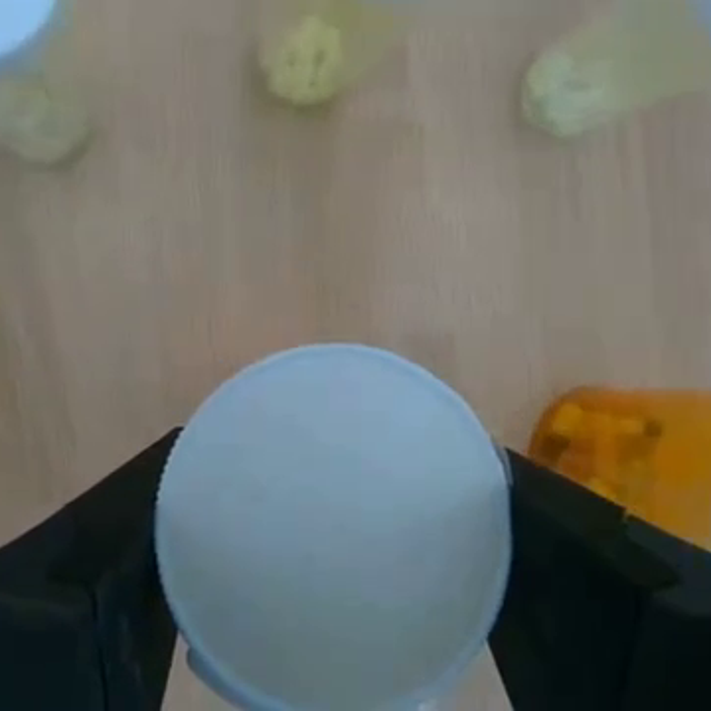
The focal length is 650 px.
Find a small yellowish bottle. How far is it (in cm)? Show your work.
Location: (326, 38)
Opposite edges: (257, 53), (386, 53)
Size in the image = 386 - 257 = 129 px
True size ≈ 3.1 cm
Distance = focal length · true size / size in the image = 650 · 3.1 / 129 = 15.6 cm
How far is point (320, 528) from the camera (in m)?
0.080
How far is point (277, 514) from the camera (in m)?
0.079
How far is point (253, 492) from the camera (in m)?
0.080
